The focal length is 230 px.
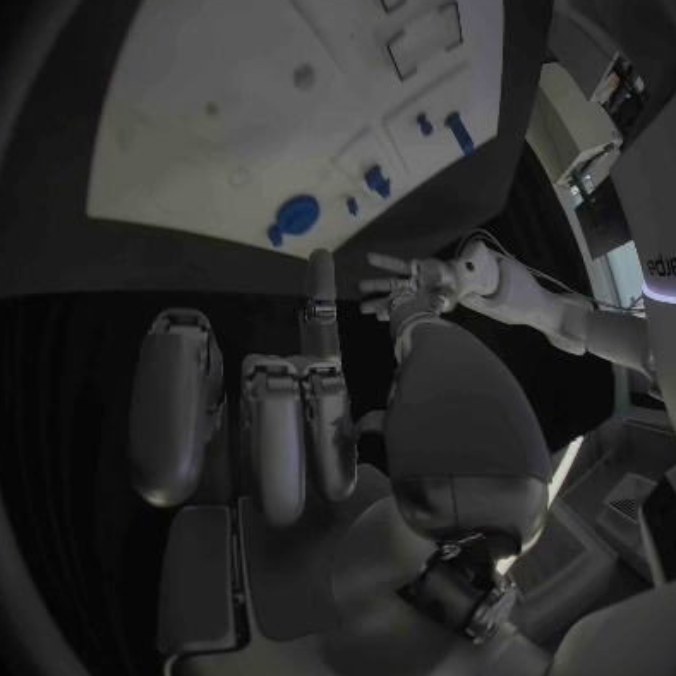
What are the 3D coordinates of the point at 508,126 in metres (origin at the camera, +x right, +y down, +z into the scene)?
(0.277, -0.283, 0.252)

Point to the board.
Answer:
(208, 60)

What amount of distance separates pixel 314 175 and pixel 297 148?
5.0 centimetres

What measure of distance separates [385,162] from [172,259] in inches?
11.81

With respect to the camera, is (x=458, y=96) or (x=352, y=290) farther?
(x=352, y=290)

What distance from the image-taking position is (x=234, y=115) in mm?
139

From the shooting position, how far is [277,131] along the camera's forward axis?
0.173 m

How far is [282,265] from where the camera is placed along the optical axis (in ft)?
1.332

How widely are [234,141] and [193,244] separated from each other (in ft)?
0.458

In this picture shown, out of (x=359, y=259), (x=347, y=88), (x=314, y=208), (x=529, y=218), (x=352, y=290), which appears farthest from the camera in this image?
(x=529, y=218)

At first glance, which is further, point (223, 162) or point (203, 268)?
point (203, 268)

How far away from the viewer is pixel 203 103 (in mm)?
119

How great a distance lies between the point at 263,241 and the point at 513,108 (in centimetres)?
42.2

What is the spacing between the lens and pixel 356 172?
266mm

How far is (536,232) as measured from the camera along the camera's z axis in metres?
0.971

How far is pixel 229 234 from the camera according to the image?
10.75 inches

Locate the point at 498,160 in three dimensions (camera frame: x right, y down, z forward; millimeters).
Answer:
(314, -285, 336)

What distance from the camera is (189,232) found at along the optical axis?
0.235 metres
